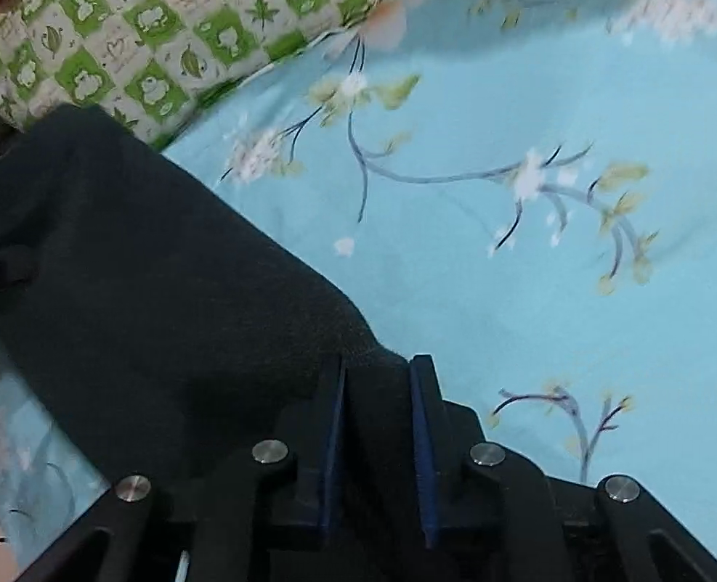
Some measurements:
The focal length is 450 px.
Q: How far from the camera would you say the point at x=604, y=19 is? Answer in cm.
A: 22.1 cm.
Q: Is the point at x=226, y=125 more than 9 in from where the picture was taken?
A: Yes.
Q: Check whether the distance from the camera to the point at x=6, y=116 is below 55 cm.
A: Yes.
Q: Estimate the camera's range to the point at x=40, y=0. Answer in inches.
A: 9.3 in.
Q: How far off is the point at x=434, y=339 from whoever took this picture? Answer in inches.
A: 8.3 in.
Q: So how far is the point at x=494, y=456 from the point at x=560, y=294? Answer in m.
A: 0.146 m.
